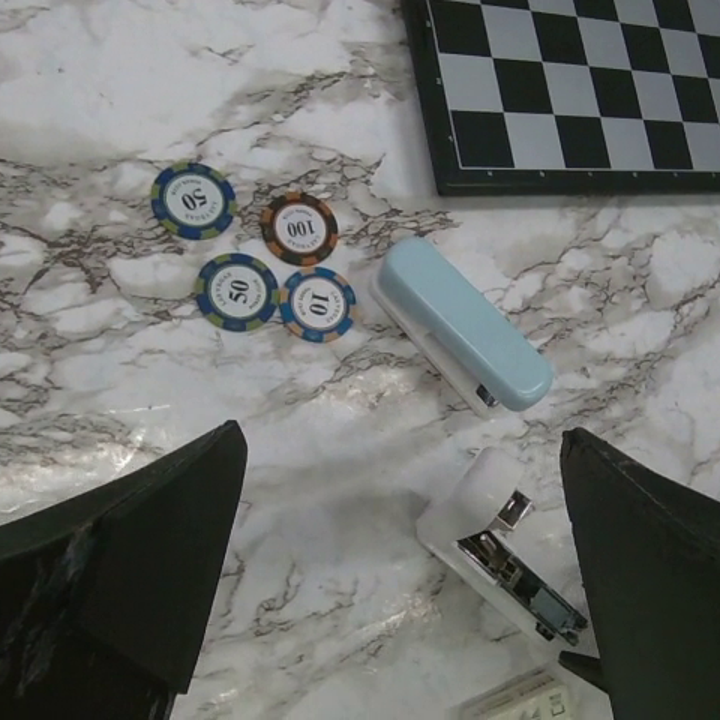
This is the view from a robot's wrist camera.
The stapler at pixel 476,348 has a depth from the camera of 28.2 cm.
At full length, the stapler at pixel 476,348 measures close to 10.1 cm.
